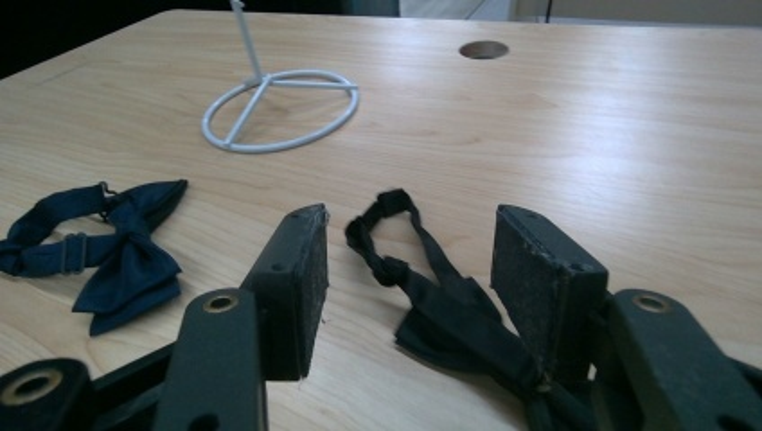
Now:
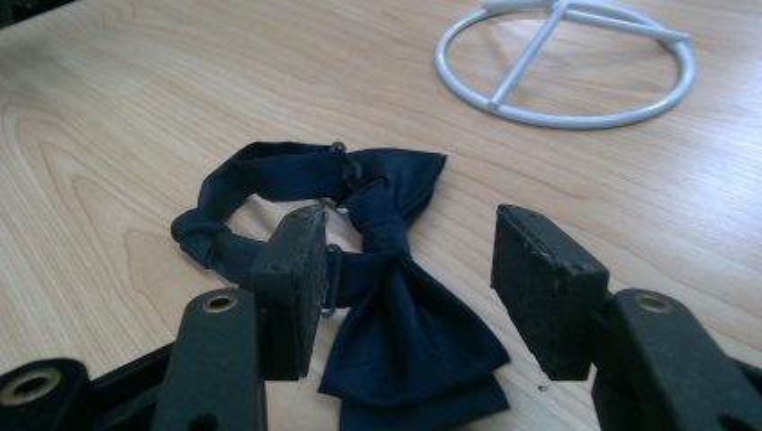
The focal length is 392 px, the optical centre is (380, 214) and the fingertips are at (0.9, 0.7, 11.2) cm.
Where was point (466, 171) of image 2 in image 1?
[203, 187]
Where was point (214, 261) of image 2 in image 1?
[21, 270]
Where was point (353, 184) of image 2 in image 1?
[114, 205]
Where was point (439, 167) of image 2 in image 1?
[181, 188]
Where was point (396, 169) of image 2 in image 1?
[151, 194]
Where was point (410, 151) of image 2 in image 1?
[166, 182]
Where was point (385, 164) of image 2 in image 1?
[146, 192]
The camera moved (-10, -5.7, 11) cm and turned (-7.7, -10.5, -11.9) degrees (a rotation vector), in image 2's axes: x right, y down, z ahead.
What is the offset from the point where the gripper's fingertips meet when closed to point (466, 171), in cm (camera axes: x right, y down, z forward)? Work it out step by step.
In image 1: (203, 187)
Lens distortion: small
Without the rotation = (203, 187) rotated by (7.7, 10.5, 11.9) degrees = (294, 109)
Shift in x = 294 - 466 = -172 px
Pixels from centre = 294 - 380 = -86 px
Depth = (focal length * move right - pixels from centre * move ahead) / shift = (392 * (-10) - (-86) * 11) / (-172) = (-3920 - (-946)) / (-172) = -2974 / (-172) = 17.3 cm
Right of the camera = (x - centre x) * depth / focal length = (466 - 380) * 17.3 / 392 = 3.8 cm
Down from the camera = (y - centre y) * depth / focal length = (171 - 214) * 17.3 / 392 = -1.9 cm
From the fingertips = (right, down, depth) - fingertips = (3.8, -1.9, 17.3) - (0.9, 0.7, 11.2) = (2.9, -2.6, 6.1) cm
Between the fingers? no
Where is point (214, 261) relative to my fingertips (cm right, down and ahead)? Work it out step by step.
In image 1: (21, 270)
Lens distortion: small
Without the rotation = (21, 270) rotated by (7.7, 10.5, 11.9) degrees = (136, 155)
Shift in y = 155 - 261 = -106 px
Pixels from centre = 155 - 214 = -59 px
Depth = (focal length * move down - pixels from centre * move ahead) / shift = (392 * (-5.7) - (-59) * 11) / (-106) = (-2234.4 - (-649)) / (-106) = -1585.4 / (-106) = 15.0 cm
Right of the camera = (x - centre x) * depth / focal length = (214 - 380) * 15.0 / 392 = -6.4 cm
Down from the camera = (y - centre y) * depth / focal length = (261 - 214) * 15.0 / 392 = 1.8 cm
From the fingertips = (right, down, depth) - fingertips = (-6.4, 1.8, 15.0) - (0.9, 0.7, 11.2) = (-7.3, 1.1, 3.8) cm
Between the fingers? no
